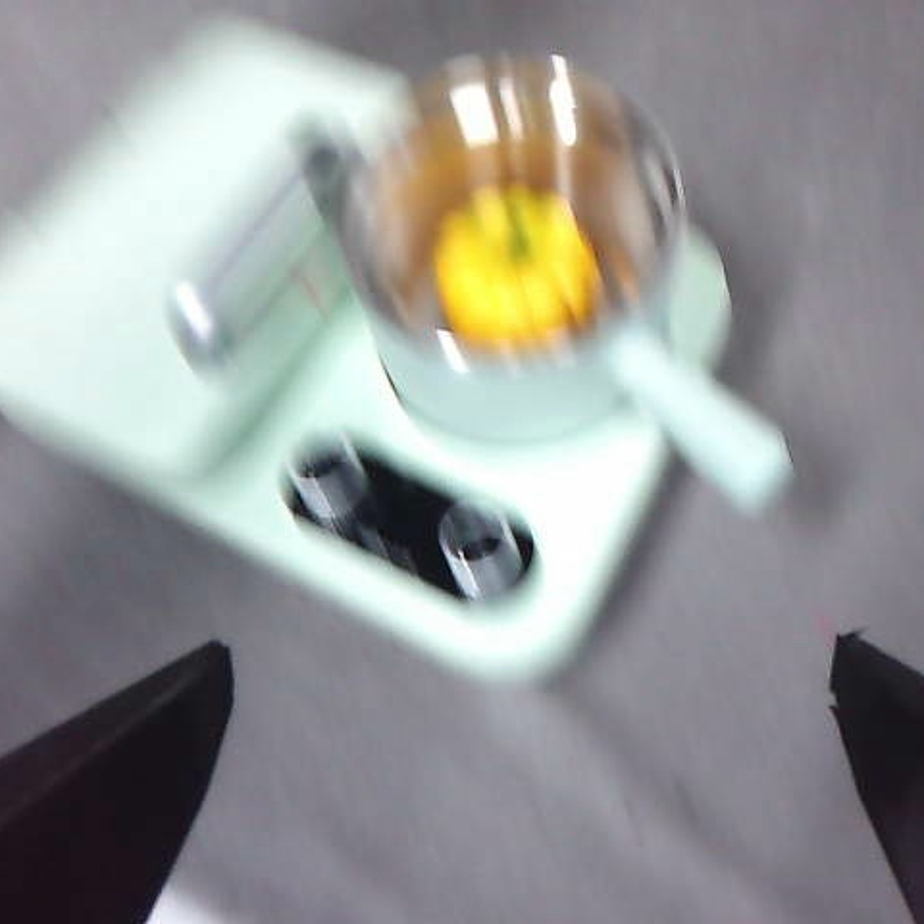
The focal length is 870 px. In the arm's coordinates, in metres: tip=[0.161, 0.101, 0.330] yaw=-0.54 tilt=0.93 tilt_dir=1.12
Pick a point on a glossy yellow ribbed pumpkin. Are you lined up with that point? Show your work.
Glossy yellow ribbed pumpkin: pixel (518, 278)
Going straight down, the gripper lands at: (614, 894)
Offset right in the image ≈ -0.029 m
Offset up in the image ≈ 0.253 m
Image right, in the arm's axes = (cos(yaw), sin(yaw)) = (cos(-0.54), sin(-0.54)) = (0.858, -0.514)
Image up, in the arm's axes = (-sin(yaw), cos(yaw)) = (0.514, 0.858)
Move = offset right * image right + offset up * image up = -0.029 * (0.858, -0.514) + 0.253 * (0.514, 0.858) = (0.105, 0.232) m
Target = tip + move = (0.161, 0.101) + (0.105, 0.232) = (0.266, 0.333) m
Distance to move = sqrt(0.105^2 + 0.232^2) = 0.255 m
Lined up (within 0.02 m)? 0.255 >= 0.02, so no
